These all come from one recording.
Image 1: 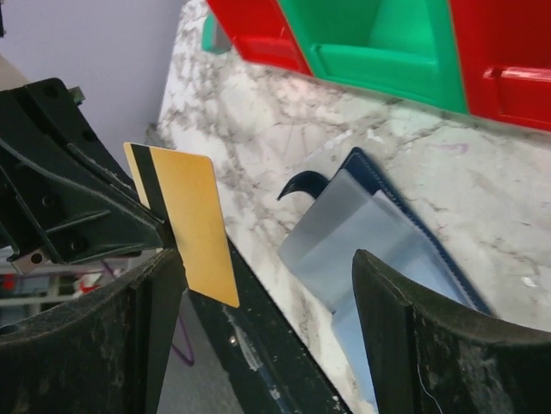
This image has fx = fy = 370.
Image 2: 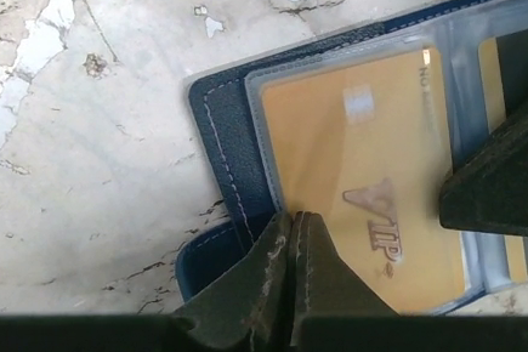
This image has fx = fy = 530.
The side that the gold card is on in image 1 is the left.
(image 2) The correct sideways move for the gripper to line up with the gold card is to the right.
